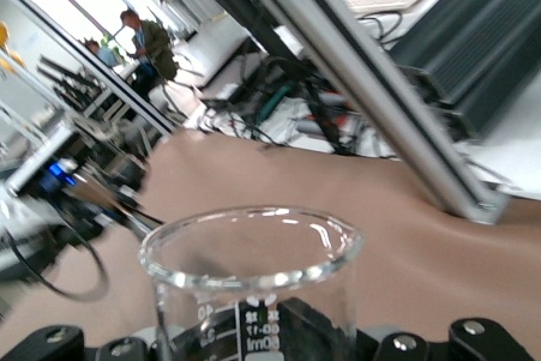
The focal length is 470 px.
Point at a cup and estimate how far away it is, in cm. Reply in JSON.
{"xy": [253, 282], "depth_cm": 9.9}
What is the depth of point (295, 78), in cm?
97.1
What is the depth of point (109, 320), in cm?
84.3
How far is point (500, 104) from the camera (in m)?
0.554
